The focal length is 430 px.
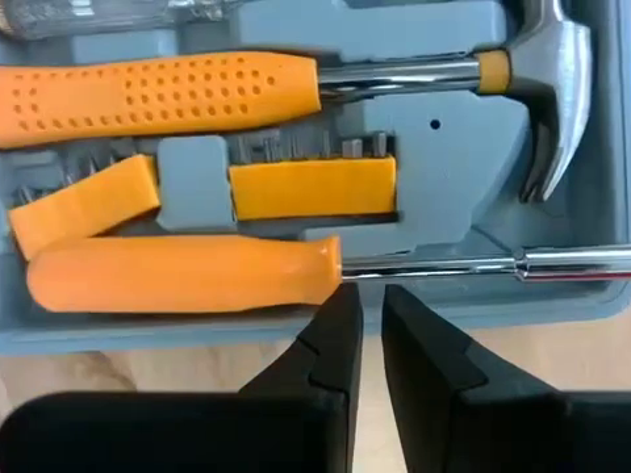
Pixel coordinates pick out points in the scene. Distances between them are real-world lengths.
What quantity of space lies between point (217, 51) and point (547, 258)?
0.115 m

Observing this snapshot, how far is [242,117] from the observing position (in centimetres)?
12.7

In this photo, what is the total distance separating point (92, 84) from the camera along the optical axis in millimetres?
128

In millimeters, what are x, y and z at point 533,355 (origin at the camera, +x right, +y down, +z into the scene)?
(76, 41, 145)

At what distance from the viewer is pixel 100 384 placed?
6.20 inches

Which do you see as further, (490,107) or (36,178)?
(36,178)

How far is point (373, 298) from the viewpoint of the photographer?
12.6 centimetres

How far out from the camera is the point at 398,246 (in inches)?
4.91

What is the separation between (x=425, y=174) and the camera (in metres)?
0.123

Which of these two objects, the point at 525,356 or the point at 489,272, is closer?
the point at 489,272

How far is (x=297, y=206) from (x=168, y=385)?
0.269ft

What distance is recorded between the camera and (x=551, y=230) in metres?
0.134

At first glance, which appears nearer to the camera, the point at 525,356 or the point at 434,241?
the point at 434,241

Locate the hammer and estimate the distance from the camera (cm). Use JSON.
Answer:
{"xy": [279, 84], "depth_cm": 12.3}

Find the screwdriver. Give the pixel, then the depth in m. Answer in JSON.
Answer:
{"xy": [187, 271], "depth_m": 0.125}

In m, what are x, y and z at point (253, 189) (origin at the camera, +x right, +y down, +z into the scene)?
(-0.018, -0.014, 0.128)

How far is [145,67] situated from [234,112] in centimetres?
2.9

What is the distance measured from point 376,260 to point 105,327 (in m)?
0.085

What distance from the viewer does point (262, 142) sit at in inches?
5.18
